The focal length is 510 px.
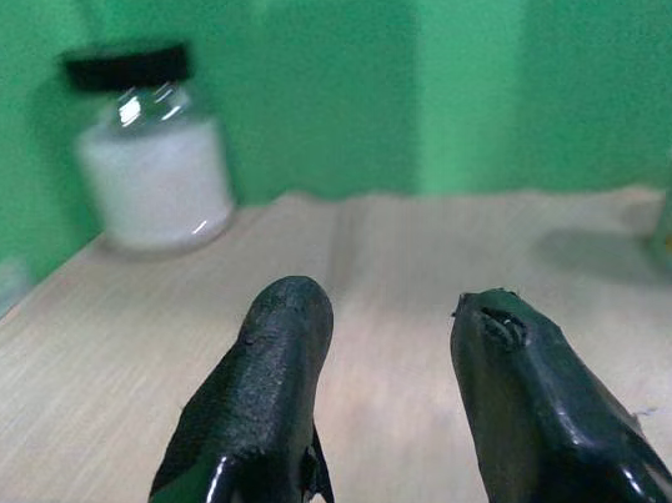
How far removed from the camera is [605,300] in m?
0.328

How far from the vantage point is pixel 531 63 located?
42.3 centimetres

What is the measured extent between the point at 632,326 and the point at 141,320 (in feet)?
1.042

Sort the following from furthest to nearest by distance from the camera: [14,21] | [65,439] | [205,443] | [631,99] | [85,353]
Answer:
[631,99], [14,21], [85,353], [65,439], [205,443]

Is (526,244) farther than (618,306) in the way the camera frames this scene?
Yes

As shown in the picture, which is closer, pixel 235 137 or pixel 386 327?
pixel 386 327

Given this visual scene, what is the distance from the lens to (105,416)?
0.898ft

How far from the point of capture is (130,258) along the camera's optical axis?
0.419 m

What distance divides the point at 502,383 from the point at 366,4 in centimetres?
41.0

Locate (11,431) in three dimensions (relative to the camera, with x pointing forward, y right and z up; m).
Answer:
(0.270, -0.172, -0.096)

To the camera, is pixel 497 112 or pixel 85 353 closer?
pixel 85 353

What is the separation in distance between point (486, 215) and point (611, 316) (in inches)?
6.17

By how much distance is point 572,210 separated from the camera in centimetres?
44.4

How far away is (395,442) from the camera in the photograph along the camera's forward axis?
0.242 metres

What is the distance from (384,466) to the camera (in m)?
0.230

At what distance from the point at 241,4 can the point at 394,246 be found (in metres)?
0.238

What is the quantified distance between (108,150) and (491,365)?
1.245 ft

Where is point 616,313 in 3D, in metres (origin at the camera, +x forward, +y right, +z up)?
(0.316, 0.178, -0.040)

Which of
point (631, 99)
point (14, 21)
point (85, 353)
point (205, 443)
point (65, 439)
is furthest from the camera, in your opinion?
point (631, 99)

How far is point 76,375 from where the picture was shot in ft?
0.996

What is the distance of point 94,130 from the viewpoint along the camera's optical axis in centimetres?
38.6

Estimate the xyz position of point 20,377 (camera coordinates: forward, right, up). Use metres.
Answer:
(0.306, -0.190, -0.076)

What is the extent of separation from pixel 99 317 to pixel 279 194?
0.688 feet
